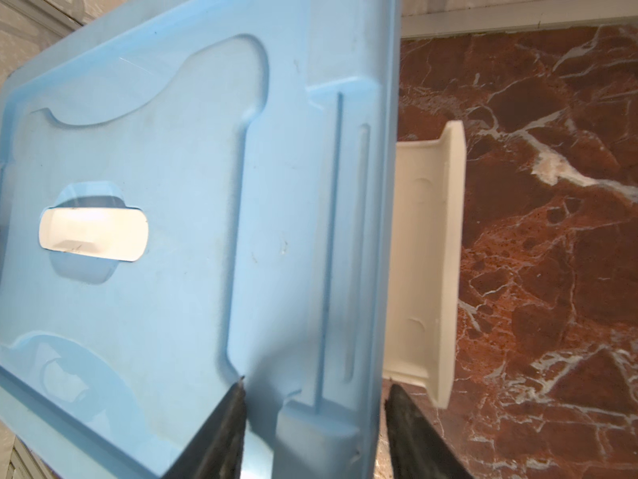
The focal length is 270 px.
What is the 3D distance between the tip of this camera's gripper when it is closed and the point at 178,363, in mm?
58

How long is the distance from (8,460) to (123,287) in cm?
79.8

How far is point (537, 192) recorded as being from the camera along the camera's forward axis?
8.37 inches

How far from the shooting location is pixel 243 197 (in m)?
0.10

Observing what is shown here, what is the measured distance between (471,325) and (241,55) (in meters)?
0.24

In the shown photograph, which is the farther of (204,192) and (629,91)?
(629,91)

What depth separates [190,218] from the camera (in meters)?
0.12

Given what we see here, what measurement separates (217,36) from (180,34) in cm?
2.6

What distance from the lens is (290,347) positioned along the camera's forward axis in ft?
0.27

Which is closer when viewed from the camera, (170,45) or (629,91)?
(170,45)

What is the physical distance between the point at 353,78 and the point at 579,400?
0.835 feet

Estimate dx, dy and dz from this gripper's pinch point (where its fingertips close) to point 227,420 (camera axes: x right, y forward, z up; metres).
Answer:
(-0.022, -0.019, 0.004)

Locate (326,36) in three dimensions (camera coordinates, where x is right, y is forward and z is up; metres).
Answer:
(0.002, 0.087, 0.061)

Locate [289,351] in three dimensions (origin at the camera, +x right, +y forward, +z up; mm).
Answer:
(-9, 83, -32)

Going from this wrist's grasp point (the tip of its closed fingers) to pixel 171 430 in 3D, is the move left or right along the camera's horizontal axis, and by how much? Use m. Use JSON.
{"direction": "left", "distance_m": 0.058}

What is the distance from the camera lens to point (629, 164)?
7.59 inches

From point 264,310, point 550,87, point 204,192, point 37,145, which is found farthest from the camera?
point 550,87

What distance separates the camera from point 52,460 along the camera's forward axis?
0.14 meters

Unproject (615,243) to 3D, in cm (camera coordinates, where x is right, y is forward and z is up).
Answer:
(20.5, 19.2, -0.3)

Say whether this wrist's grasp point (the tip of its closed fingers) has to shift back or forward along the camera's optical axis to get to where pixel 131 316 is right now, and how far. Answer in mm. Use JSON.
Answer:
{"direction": "forward", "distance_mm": 33}

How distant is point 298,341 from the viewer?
82mm

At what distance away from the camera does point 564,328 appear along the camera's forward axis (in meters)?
0.20

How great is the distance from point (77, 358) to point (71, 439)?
0.04 m

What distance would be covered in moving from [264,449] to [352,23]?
0.417 feet

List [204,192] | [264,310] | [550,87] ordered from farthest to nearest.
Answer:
[550,87], [204,192], [264,310]

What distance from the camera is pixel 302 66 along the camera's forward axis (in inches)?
3.78

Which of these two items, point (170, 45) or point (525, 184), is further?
point (525, 184)
